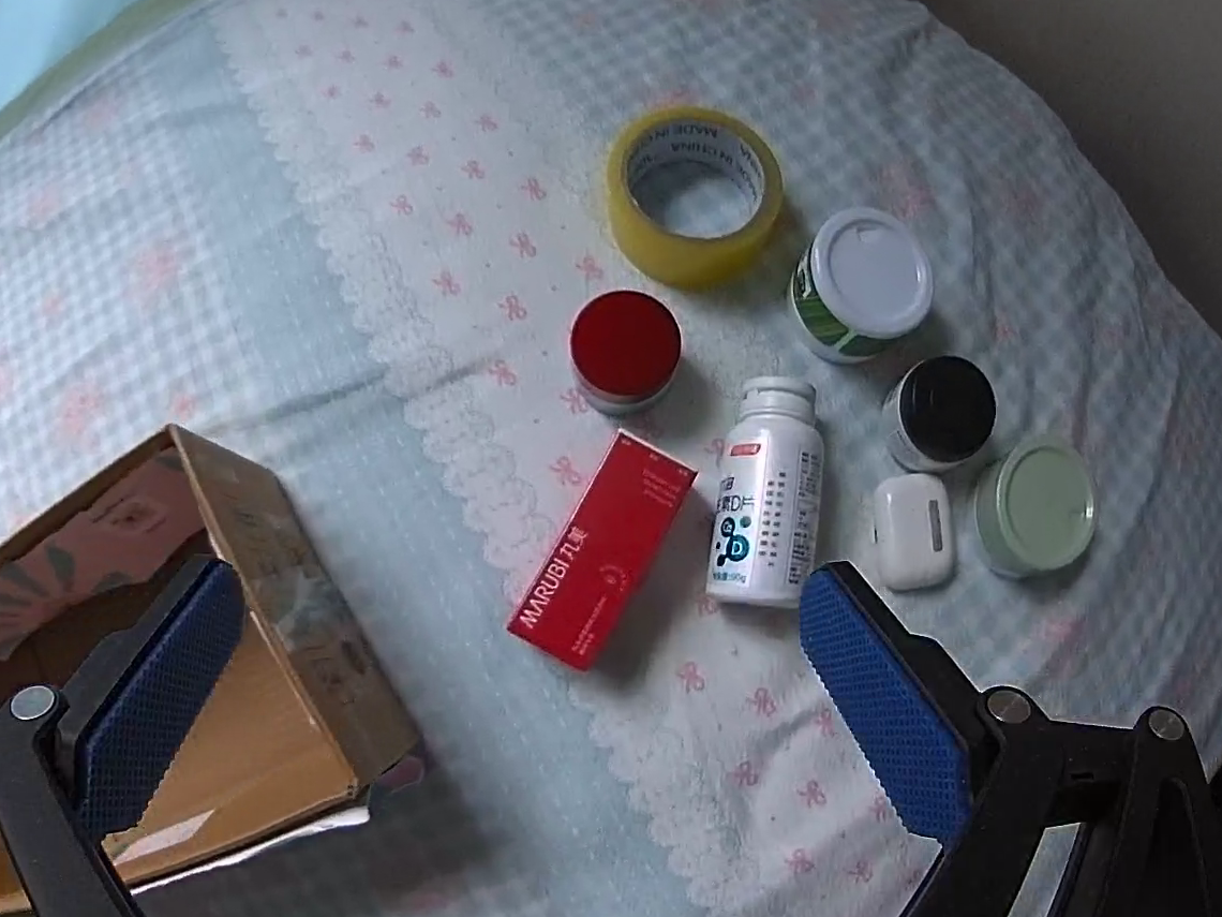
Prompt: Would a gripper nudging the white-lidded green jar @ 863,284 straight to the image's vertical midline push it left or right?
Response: Left.

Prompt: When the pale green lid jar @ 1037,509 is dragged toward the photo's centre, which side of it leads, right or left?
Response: Left.

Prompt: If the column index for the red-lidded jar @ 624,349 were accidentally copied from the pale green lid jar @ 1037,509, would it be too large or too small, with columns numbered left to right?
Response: Too large.

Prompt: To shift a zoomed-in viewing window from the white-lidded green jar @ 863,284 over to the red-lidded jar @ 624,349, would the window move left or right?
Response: Left.

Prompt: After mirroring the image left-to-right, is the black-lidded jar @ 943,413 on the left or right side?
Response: Left.

